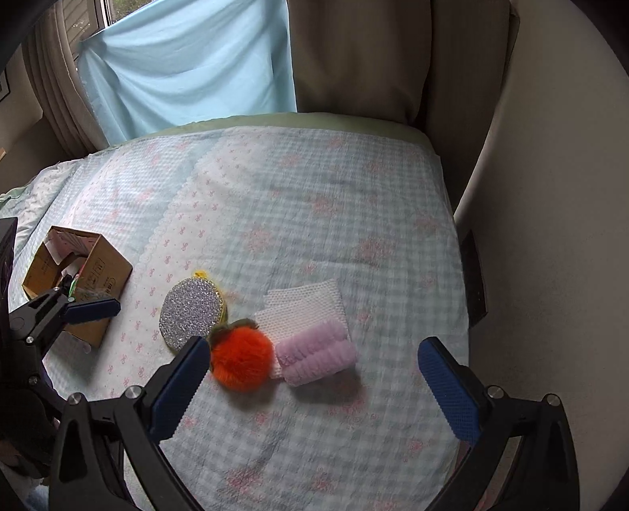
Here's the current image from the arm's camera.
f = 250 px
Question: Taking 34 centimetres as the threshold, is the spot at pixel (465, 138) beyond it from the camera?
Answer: Yes

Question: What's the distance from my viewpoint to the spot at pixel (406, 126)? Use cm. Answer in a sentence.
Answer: The estimated depth of the spot at pixel (406, 126) from the camera is 57.0 centimetres.

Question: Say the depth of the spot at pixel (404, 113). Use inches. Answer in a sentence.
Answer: Along the camera's viewing axis, the spot at pixel (404, 113) is 22.0 inches out.

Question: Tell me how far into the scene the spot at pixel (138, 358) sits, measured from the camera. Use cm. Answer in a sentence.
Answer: The spot at pixel (138, 358) lies at roughly 26.3 centimetres from the camera.

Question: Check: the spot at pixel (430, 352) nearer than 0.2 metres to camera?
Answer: Yes

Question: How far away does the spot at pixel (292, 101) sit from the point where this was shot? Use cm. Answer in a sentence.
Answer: The distance from the camera to the spot at pixel (292, 101) is 79.6 centimetres.

